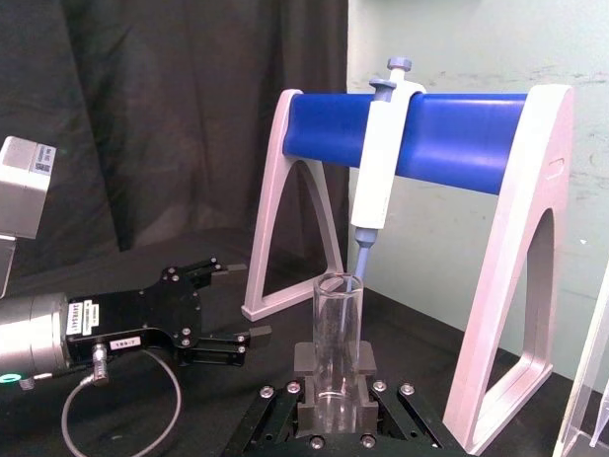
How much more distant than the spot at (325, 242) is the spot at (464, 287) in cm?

22.2 cm

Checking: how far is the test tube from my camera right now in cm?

13.7 cm

